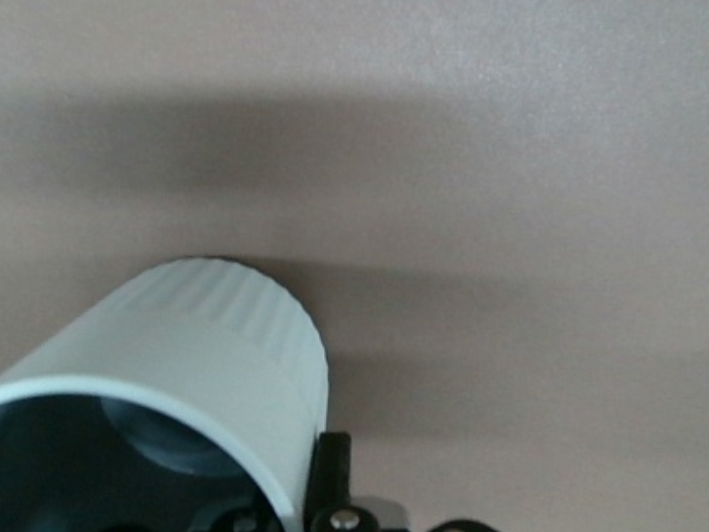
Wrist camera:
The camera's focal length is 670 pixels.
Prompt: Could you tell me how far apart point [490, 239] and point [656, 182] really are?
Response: Best guess: 51 mm.

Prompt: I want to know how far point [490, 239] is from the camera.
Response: 199 mm.

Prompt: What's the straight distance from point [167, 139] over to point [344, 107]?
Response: The distance is about 53 mm.

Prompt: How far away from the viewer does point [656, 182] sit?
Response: The depth is 193 mm.

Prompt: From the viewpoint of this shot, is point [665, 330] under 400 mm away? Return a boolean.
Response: True

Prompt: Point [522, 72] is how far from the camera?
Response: It's about 186 mm away.

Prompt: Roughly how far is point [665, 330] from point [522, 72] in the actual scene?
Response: Looks like 90 mm.

